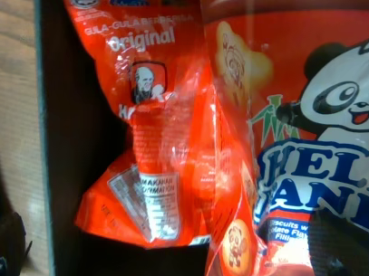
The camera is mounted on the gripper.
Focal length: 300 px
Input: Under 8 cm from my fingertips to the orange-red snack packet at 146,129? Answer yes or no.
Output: yes
